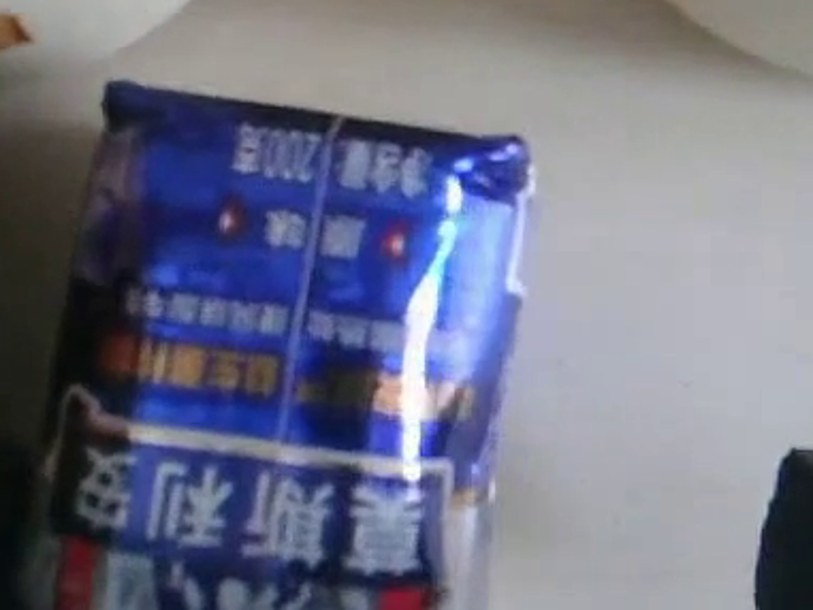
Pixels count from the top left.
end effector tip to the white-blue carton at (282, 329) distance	3.6 cm
